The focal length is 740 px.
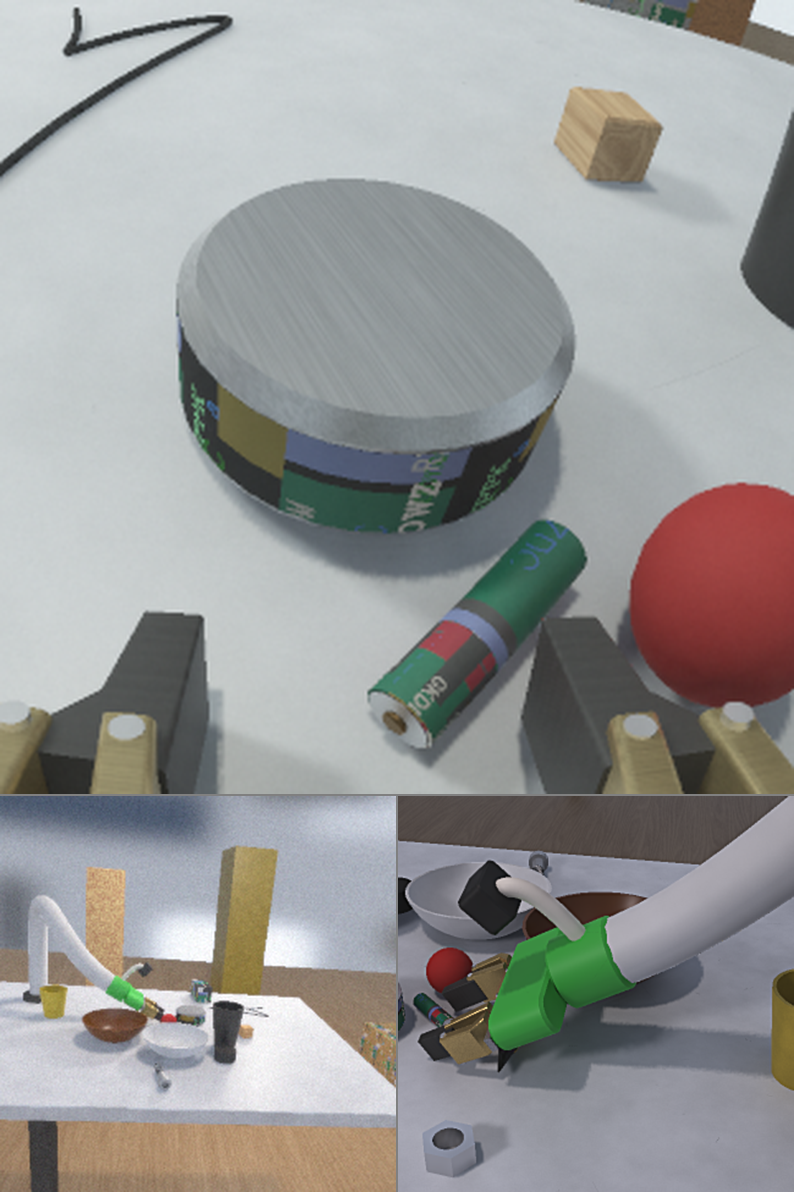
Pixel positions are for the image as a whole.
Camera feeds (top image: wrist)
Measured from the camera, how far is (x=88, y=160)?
227 millimetres

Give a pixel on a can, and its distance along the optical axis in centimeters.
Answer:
(369, 354), 13.5 centimeters

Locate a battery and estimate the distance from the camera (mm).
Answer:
[479,635], 123 mm

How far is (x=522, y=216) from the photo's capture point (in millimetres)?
246

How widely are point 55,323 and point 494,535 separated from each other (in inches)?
4.66

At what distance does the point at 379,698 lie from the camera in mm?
117

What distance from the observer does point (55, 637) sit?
0.395ft

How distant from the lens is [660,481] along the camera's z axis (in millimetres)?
174

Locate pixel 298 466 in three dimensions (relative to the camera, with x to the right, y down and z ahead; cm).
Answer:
(-1.8, 1.2, 13.2)

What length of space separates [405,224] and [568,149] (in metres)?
0.145

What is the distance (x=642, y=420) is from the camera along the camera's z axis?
188mm

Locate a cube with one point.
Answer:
(606, 137)

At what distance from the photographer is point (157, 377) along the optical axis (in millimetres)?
168

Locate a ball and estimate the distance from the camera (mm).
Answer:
[739,596], 110 mm

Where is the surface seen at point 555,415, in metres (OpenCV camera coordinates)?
(0.040, 0.005, 0.183)

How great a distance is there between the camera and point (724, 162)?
32.0cm
